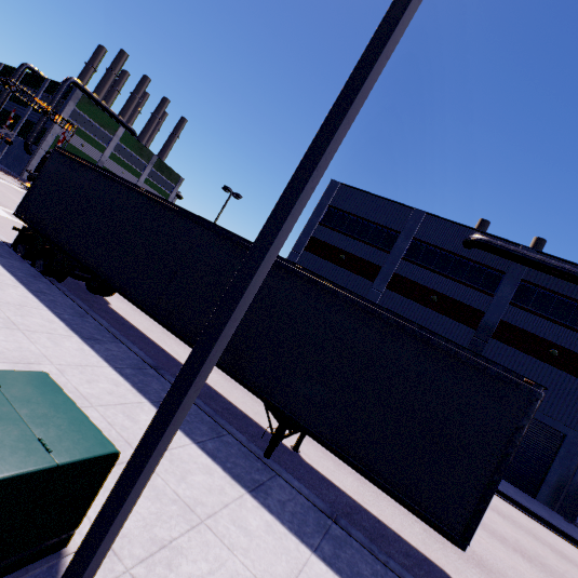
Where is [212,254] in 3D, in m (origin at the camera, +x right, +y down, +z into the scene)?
(-1.90, -0.86, 8.48)

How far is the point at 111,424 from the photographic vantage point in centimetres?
533

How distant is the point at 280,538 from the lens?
4.99 meters

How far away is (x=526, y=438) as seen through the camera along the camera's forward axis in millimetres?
22971

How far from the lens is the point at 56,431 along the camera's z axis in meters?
2.95

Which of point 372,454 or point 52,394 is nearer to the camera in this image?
point 52,394

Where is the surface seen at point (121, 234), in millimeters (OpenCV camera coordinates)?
(-4771, -1547, 9719)

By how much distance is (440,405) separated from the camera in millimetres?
6068

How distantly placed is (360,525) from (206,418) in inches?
150

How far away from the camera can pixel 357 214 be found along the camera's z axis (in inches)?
1190

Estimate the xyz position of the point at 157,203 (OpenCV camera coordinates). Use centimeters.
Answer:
(-368, -239, 952)

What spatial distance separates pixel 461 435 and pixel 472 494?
2.79 feet

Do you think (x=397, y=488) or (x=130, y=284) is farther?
(x=130, y=284)

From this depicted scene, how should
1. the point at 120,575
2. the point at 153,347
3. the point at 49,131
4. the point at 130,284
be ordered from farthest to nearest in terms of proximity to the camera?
the point at 49,131 > the point at 153,347 > the point at 130,284 > the point at 120,575

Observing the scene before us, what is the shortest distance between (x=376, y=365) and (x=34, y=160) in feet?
194

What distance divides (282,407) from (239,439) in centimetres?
116

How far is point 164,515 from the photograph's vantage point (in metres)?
4.20

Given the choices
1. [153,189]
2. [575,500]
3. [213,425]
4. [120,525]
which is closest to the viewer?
[120,525]

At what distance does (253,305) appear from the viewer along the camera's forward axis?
7.76 m

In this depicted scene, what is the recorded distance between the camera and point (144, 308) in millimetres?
8768

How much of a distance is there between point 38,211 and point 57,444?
11.4 m

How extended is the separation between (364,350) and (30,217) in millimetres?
11713

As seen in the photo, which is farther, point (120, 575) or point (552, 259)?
point (552, 259)
